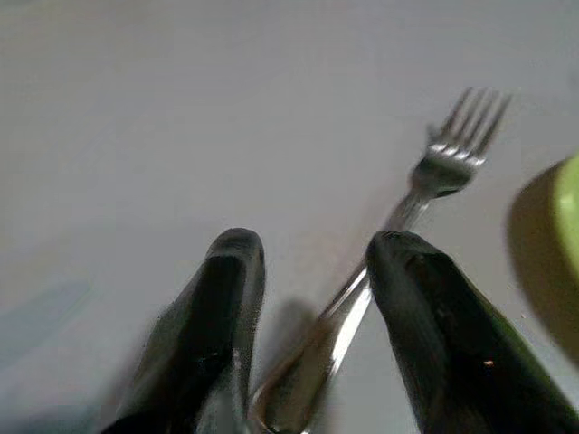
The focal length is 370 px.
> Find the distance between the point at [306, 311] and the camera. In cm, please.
13.2 cm.
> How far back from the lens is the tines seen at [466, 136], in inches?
7.4 in.
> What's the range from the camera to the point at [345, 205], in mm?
165 mm.
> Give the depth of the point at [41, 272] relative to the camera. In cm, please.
14.8 cm.
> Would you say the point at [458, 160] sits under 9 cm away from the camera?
No.
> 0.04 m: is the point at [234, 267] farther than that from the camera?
Yes.
